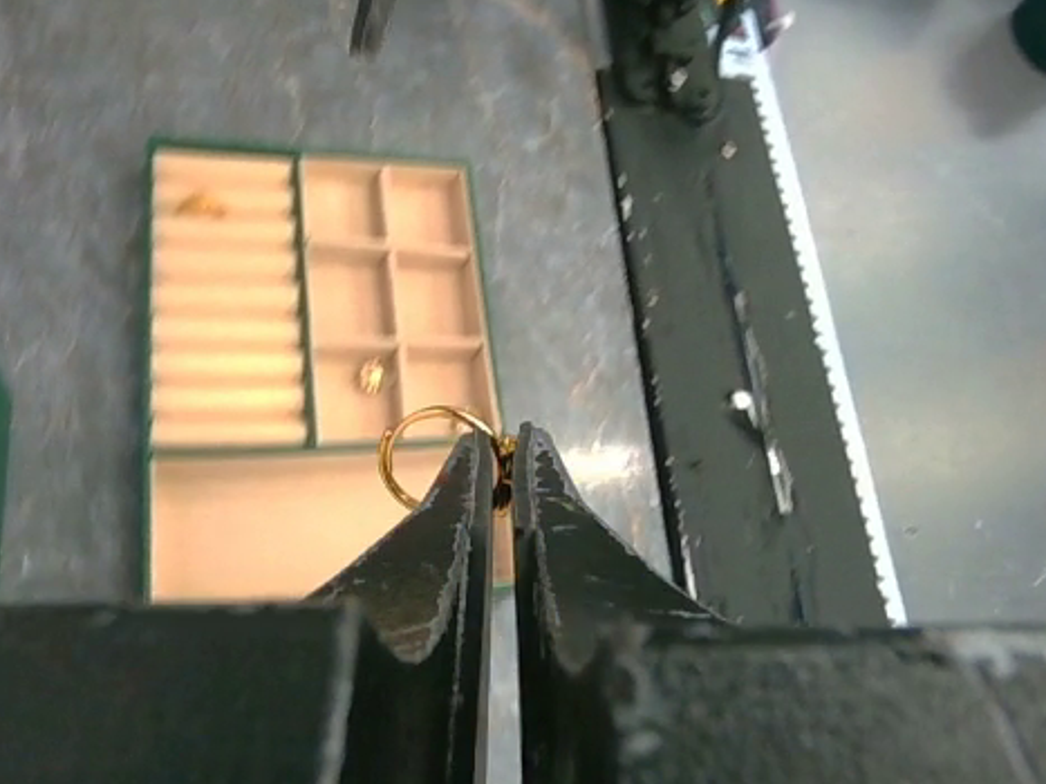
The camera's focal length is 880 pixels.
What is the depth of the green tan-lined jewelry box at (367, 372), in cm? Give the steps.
Physical size ≈ 15.1 cm
Endpoints: (151, 370), (492, 374)
Size in pixels = √((492 - 151)² + (374 - 370)²) = 341 px
Depth = focal length × physical size / size in pixels = 880 × 15.1 / 341 = 39.0 cm
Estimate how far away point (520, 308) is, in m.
0.458
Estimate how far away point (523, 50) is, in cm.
52.6
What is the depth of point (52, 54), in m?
0.420
